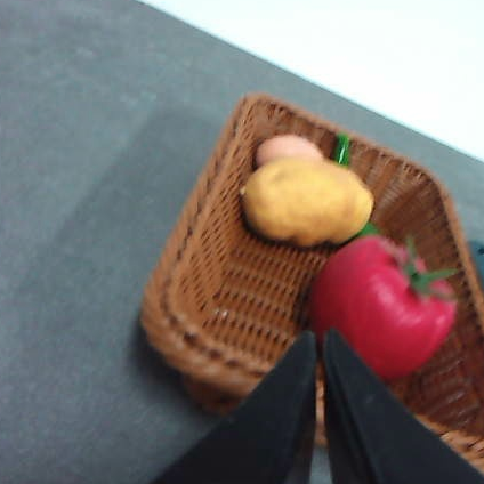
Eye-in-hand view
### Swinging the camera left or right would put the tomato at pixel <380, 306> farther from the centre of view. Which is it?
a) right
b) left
b

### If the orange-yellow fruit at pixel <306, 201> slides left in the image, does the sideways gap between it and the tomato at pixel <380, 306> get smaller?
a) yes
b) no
b

